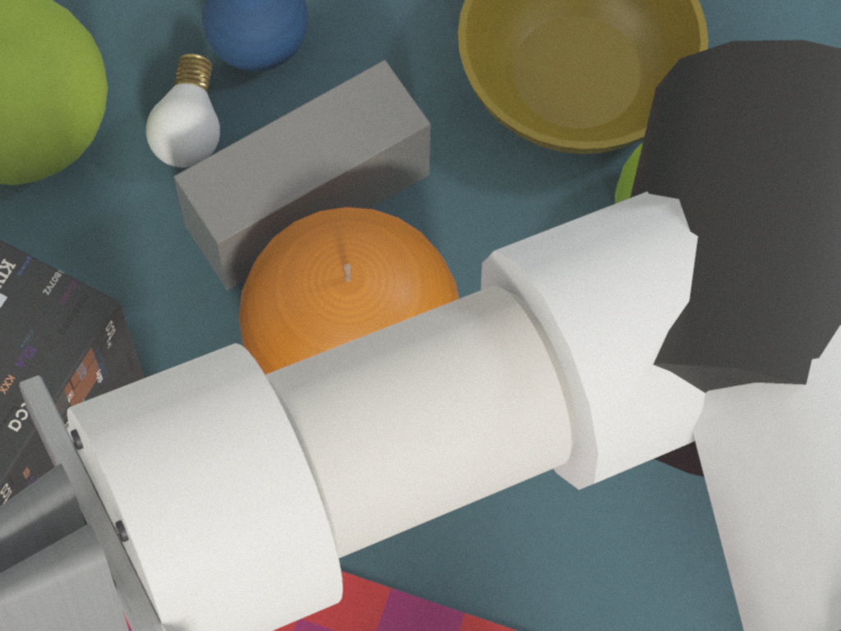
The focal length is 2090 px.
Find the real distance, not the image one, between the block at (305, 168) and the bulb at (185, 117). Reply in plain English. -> I get 59 millimetres.
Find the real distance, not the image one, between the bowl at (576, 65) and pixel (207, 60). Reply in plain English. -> I get 150 millimetres.
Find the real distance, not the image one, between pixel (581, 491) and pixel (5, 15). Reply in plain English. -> I get 282 millimetres.
